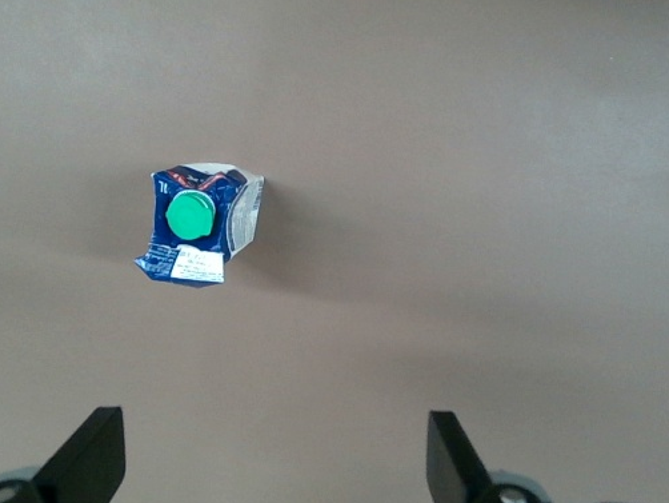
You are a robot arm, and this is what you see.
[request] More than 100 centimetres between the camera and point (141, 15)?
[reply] no
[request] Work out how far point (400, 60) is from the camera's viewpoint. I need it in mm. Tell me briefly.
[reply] Point (400, 60) is at a depth of 525 millimetres.
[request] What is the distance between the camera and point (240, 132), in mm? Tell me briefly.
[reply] Point (240, 132) sits 531 millimetres from the camera.
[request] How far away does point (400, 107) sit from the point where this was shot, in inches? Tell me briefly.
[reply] In camera coordinates, point (400, 107) has a depth of 21.1 inches.
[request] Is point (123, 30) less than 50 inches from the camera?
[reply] yes
